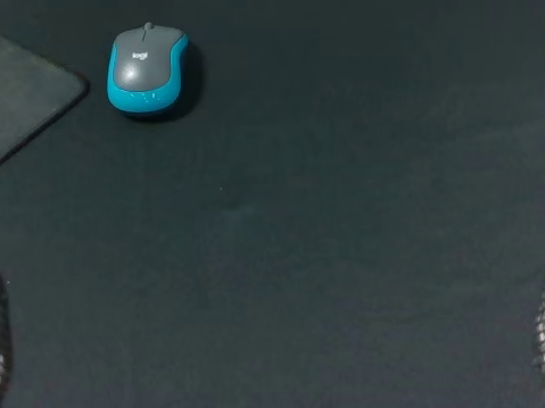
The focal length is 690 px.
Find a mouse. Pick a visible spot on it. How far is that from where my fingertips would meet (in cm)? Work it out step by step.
Where the fingertips would meet: pixel (263, 309), depth ≈ 12.0 cm
Mouse: pixel (147, 55), depth ≈ 50.1 cm
Forward = object depth - fingertip depth = 50.1 - 12.0 = 38.1 cm
Right of the fingertips ≈ -7.6 cm
Down from the fingertips ≈ -8.9 cm
Distance = √(forward² + right² + down²) = √(38.1² + (-7.6)² + (-8.9)²) = 39.9 cm
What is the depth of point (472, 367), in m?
0.36
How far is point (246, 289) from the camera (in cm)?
40.4
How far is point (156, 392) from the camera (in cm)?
36.7
